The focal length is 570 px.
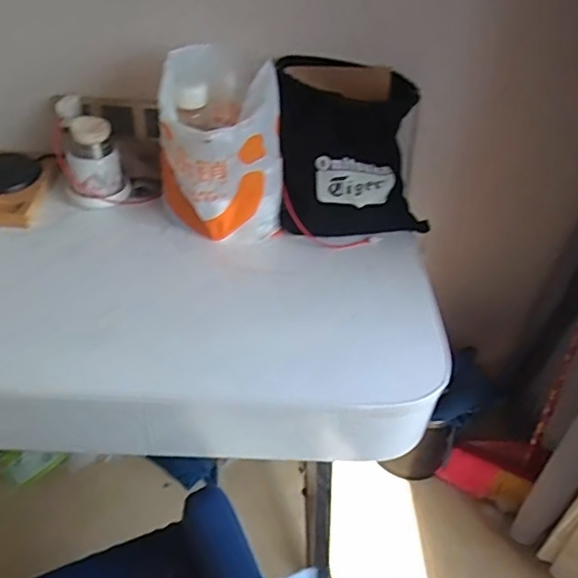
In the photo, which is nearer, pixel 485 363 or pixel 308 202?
pixel 308 202

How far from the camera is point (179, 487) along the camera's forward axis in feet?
4.928

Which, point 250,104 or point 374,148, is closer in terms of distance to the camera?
point 250,104

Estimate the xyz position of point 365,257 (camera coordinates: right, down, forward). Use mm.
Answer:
(141, -58, 1057)

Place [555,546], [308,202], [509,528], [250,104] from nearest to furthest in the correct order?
[250,104] < [308,202] < [555,546] < [509,528]

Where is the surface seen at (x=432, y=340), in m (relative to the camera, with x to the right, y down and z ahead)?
(0.234, 0.084, 0.935)

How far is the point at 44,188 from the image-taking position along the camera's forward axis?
1.138 m

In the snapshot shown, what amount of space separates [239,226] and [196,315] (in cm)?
25.4

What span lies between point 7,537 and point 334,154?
1.223 metres

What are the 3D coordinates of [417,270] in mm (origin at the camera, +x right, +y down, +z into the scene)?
(237, -33, 1055)

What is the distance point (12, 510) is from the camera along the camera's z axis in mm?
1439

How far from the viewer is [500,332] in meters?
1.426

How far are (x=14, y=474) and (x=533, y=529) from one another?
4.211ft

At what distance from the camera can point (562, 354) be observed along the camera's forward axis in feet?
4.408

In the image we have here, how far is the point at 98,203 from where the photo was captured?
111.8cm

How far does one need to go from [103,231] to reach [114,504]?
2.731ft

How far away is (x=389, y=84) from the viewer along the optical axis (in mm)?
1107

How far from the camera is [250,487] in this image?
4.814 ft

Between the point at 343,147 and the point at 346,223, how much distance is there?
5.48 inches

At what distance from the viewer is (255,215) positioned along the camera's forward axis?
106.9cm

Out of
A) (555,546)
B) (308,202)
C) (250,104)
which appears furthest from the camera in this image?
(555,546)

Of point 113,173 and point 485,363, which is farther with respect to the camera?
point 485,363

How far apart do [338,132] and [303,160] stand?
0.081 meters
